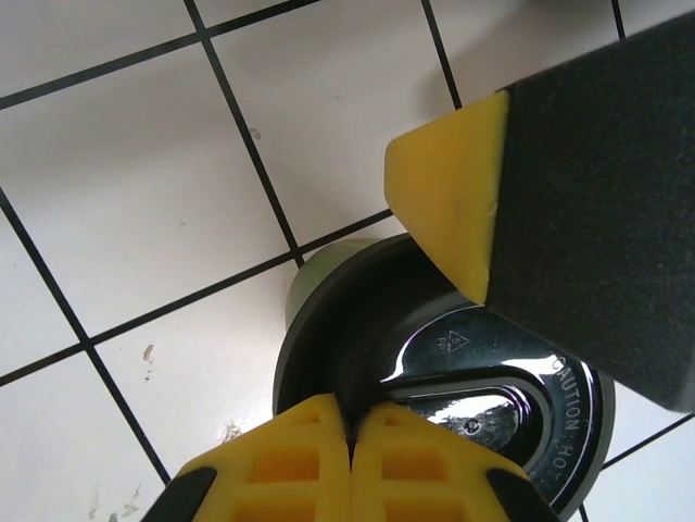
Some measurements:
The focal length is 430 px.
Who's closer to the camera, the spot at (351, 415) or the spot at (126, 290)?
the spot at (351, 415)
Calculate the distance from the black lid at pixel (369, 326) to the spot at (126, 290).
14.0cm
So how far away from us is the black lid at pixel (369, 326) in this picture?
8.9cm
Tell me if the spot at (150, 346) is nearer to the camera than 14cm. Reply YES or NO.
NO
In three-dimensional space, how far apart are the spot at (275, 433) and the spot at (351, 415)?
1.5cm
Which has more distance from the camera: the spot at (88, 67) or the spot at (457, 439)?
the spot at (88, 67)
